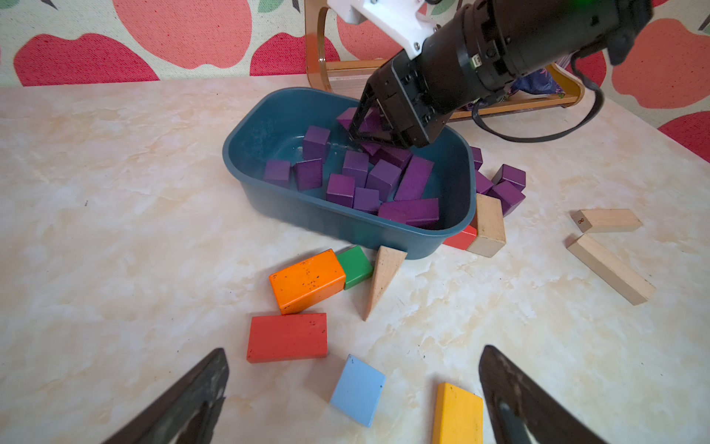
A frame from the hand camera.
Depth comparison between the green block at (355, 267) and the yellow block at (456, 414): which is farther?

The green block sits farther back.

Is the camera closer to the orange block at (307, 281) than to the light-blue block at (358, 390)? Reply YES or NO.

NO

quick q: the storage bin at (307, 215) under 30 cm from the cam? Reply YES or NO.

YES

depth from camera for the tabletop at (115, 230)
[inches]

The tabletop at (115, 230) sits about 9.6 in away.

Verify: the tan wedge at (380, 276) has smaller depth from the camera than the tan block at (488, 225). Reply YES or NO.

YES

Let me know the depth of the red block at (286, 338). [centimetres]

19.2 cm.

